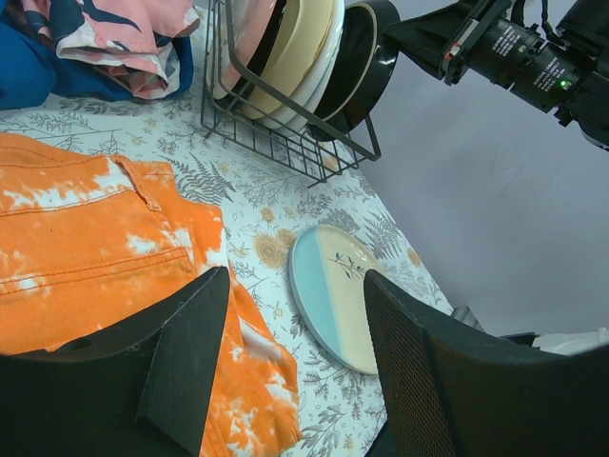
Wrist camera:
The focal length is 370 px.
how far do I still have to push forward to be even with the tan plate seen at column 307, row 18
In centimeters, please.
Approximately 38.4 cm.
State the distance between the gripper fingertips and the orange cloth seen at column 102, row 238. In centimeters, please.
Approximately 18.5 cm.
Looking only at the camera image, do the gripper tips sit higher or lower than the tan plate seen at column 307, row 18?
Lower.
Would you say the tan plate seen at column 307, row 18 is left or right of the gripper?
Right.
